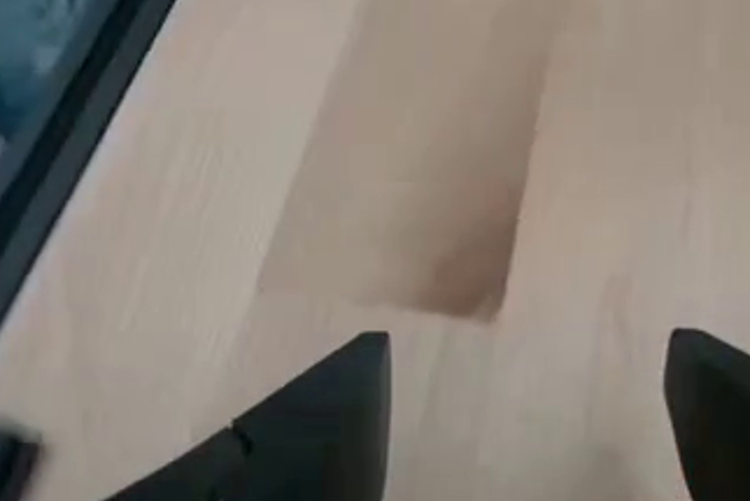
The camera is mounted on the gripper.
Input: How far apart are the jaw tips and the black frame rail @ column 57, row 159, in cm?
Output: 12 centimetres
